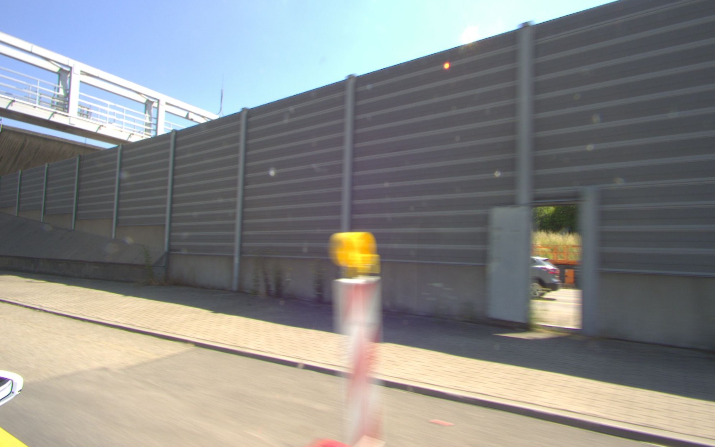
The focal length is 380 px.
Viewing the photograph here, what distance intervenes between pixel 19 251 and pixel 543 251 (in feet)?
120

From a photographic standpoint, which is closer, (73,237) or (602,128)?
(602,128)

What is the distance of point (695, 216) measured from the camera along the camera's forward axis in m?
5.49

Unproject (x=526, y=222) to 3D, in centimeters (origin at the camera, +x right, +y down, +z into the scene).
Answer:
(297, -1, 663)

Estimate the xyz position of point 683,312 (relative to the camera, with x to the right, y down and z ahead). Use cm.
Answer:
(471, 123, 544)

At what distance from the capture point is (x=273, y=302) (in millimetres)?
9447

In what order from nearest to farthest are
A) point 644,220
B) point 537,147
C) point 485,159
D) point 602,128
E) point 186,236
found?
1. point 644,220
2. point 602,128
3. point 537,147
4. point 485,159
5. point 186,236

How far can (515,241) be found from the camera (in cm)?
670

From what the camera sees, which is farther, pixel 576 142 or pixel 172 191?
pixel 172 191

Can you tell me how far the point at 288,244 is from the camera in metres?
10.2

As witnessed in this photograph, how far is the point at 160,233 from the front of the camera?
45.3ft

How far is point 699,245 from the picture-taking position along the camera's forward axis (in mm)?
5455

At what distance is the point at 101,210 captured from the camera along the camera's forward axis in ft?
54.9

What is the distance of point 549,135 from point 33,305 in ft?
38.0

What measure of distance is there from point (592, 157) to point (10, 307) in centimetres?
1222

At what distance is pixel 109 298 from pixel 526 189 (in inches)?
405

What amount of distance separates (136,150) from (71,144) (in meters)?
21.1

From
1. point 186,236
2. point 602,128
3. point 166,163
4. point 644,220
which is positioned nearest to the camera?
point 644,220

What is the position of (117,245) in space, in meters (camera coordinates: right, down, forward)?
(-9.63, 0.87, 15.08)

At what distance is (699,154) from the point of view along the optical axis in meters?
5.55

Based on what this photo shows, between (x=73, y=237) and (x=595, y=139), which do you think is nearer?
(x=595, y=139)

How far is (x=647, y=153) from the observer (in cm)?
590

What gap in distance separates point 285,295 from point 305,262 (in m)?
1.02
